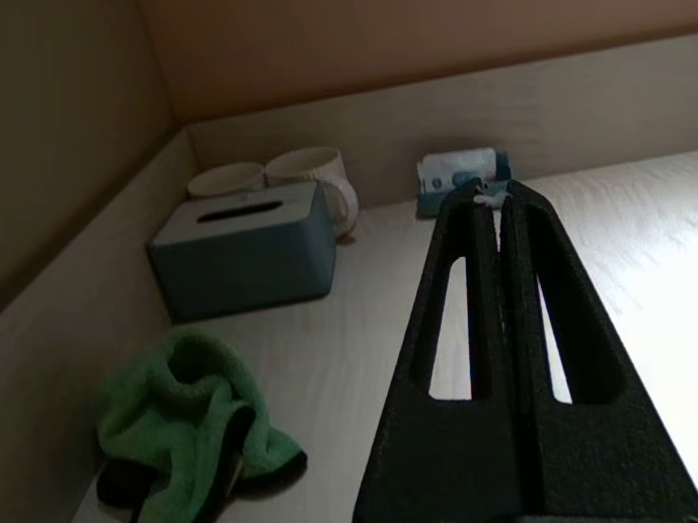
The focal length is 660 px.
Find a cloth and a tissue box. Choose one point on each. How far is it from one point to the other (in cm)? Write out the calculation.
Cloth: pixel (183, 421), depth ≈ 45.4 cm
Tissue box: pixel (244, 251), depth ≈ 62.9 cm
Difference in the image plane ≈ 11.2 cm
Depth difference = 62.9 - 45.4 = 17.5 cm
Straight-line distance = √(difference in the image plane² + depth difference²) = √(11.2² + 17.5²) = 20.8 cm
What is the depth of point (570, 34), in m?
0.789
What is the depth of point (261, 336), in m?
0.619
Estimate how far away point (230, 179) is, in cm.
76.2
